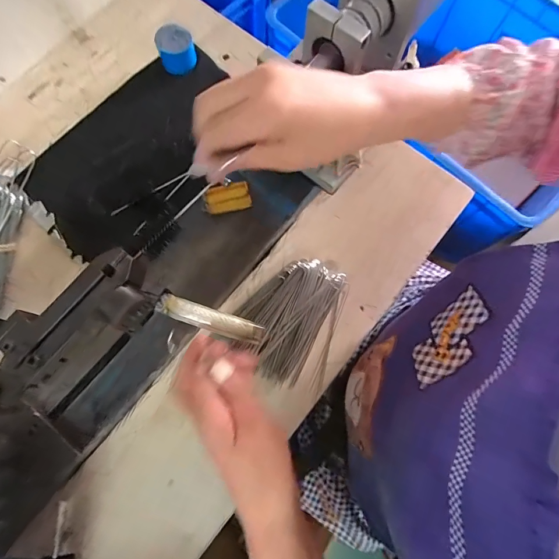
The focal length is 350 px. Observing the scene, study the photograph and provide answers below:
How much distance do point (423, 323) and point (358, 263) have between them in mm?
170

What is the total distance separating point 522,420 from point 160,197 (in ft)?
1.36

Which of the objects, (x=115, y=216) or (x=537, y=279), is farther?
(x=115, y=216)

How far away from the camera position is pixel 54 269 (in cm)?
43.1

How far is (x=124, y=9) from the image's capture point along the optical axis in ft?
1.70

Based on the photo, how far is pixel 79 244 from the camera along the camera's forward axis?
1.402 feet

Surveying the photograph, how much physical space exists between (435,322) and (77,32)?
622mm

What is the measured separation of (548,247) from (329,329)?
9.87 inches

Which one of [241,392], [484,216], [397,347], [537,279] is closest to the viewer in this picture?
[537,279]

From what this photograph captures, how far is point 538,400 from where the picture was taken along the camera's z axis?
163 millimetres

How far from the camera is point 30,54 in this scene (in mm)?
488

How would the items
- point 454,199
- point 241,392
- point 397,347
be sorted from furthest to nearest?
1. point 454,199
2. point 397,347
3. point 241,392

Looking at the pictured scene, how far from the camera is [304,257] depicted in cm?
44.6

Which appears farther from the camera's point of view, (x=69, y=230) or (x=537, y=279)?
(x=69, y=230)

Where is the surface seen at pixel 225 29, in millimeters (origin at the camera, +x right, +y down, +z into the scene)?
(-81, -374, 519)

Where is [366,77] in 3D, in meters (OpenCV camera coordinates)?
(0.061, -0.142, 0.244)

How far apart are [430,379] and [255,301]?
9.05 inches

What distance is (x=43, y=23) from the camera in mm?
479

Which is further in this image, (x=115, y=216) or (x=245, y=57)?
(x=245, y=57)

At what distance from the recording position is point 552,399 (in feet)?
0.52

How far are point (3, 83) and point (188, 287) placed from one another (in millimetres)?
403

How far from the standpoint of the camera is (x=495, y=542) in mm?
153

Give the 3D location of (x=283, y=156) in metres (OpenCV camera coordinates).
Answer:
(0.003, -0.083, 0.234)
